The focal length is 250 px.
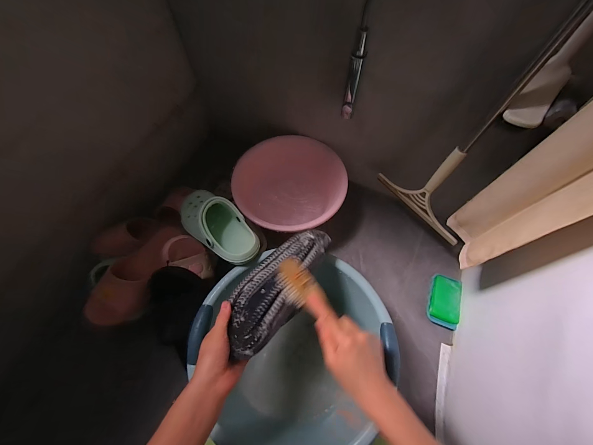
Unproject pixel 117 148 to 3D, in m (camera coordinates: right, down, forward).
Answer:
(-0.468, -0.194, 0.657)

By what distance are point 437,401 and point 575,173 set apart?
0.511 meters

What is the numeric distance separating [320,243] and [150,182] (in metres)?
0.581

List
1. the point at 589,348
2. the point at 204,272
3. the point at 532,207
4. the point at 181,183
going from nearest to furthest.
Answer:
1. the point at 589,348
2. the point at 532,207
3. the point at 204,272
4. the point at 181,183

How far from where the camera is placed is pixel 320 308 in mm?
388

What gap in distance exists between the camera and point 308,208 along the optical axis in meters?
0.758

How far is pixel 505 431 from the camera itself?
0.359m

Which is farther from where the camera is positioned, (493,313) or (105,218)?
(105,218)

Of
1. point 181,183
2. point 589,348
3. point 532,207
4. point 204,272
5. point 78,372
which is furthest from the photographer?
point 181,183

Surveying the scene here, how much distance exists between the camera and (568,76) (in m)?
0.350

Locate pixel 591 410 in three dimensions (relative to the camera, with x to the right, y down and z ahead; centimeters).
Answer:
(32.1, 20.5, 27.3)

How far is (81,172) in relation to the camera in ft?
1.941

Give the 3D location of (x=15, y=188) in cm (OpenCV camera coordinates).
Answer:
(-52.8, -6.3, 47.2)

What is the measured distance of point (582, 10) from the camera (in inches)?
11.25

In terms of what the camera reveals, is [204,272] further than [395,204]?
No

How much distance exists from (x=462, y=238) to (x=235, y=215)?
487mm

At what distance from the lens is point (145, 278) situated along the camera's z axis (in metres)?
0.530

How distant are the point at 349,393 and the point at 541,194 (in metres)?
0.397

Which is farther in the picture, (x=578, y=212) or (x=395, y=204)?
(x=395, y=204)

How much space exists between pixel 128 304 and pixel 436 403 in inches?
27.47

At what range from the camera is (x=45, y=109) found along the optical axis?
50.0 cm

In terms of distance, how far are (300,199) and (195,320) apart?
434 mm

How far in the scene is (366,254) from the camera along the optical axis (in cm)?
70.8
